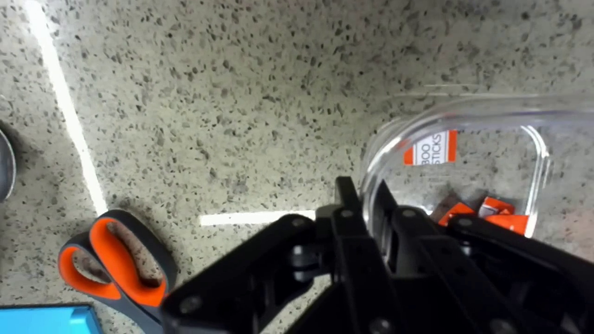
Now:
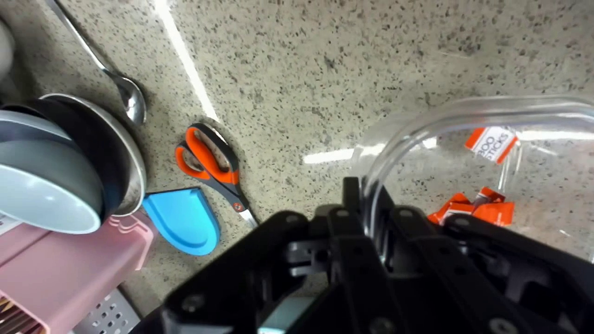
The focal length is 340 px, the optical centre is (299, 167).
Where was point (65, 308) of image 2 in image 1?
out of view
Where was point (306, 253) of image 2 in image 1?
on the gripper
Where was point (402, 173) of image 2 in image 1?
hidden
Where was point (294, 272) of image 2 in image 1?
on the gripper
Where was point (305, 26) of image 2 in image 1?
[341, 103]
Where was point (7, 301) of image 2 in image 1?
out of view
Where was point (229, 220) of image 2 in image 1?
out of view
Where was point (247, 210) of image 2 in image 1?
out of view
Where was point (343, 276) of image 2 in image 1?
on the gripper
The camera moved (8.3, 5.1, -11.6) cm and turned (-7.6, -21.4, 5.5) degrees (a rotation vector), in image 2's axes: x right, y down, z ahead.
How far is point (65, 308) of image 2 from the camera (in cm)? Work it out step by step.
Match in image 1: out of view, so can't triangulate
Estimated depth ≈ 41.0 cm
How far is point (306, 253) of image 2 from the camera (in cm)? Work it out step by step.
Match in image 1: it moves with the camera, so can't triangulate
Estimated depth ≈ 12.0 cm
